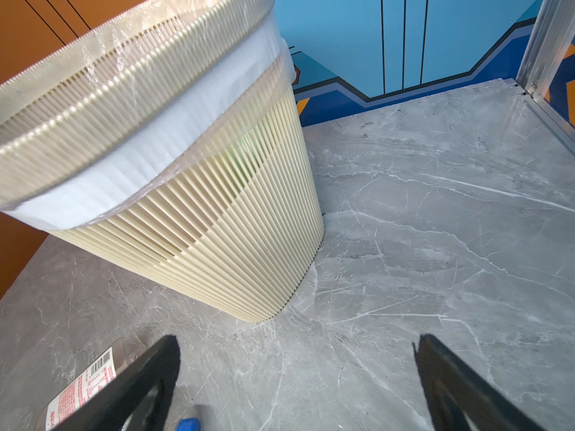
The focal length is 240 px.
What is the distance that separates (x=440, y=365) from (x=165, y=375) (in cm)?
9.4

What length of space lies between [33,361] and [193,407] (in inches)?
13.59

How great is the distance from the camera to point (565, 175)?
0.308 m

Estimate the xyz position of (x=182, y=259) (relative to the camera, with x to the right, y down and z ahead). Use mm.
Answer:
(-78, 31, 187)

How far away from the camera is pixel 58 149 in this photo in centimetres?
10.6

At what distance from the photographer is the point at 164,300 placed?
16.47 inches

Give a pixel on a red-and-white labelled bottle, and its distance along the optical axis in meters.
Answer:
(83,392), 0.321 meters

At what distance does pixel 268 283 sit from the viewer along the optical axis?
0.285 m

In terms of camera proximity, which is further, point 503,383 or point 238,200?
point 503,383

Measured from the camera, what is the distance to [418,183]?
37.9cm

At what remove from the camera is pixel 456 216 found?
1.078ft

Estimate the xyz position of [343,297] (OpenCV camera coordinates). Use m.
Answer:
(0.075, 0.102, 0.320)

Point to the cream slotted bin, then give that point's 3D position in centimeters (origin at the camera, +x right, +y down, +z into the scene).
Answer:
(221, 223), at (-5.1, 0.6, 19.2)

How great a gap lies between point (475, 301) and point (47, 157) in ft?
1.225

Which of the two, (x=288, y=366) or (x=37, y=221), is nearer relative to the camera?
(x=37, y=221)

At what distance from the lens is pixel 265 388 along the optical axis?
29.5 cm

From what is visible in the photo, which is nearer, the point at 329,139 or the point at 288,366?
the point at 288,366

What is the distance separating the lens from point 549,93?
42.9 centimetres

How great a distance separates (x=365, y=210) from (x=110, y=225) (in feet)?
1.084
